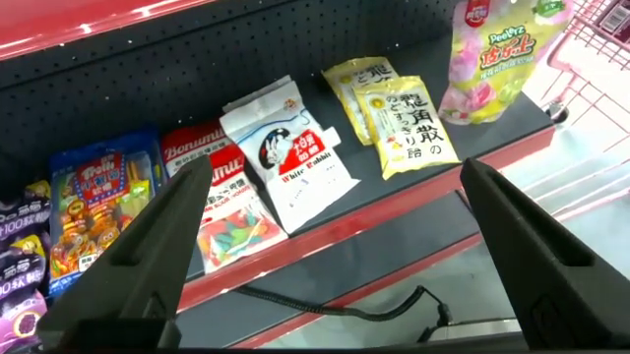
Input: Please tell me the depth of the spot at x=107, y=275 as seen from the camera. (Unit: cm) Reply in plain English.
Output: From the lens, the spot at x=107, y=275 is about 7.5cm away.
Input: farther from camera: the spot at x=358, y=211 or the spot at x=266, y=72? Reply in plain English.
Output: Of the two, the spot at x=358, y=211 and the spot at x=266, y=72, the farther is the spot at x=266, y=72.
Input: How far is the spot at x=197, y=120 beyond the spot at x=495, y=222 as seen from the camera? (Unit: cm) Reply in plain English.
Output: The distance from the camera to the spot at x=197, y=120 exceeds that to the spot at x=495, y=222 by 49.3cm.
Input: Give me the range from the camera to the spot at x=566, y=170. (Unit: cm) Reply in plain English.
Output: Along the camera's viewing axis, the spot at x=566, y=170 is 104.0cm out.
